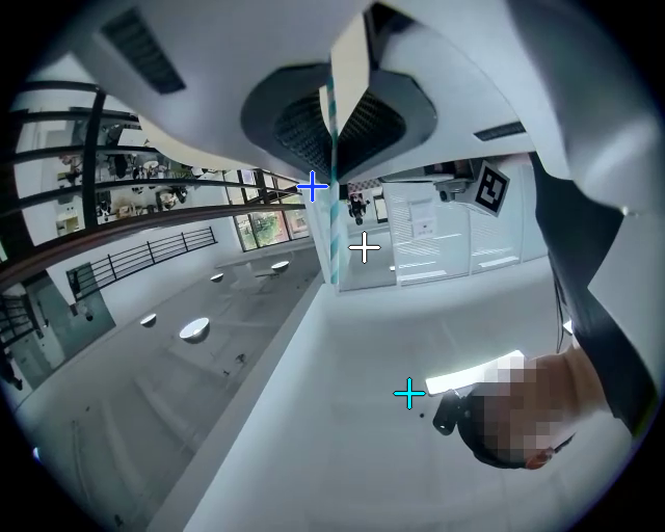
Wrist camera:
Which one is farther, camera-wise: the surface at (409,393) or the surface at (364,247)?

the surface at (364,247)

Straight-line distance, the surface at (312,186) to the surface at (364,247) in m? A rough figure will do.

around 3.3 metres

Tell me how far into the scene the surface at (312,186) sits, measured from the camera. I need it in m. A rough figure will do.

around 2.0 metres

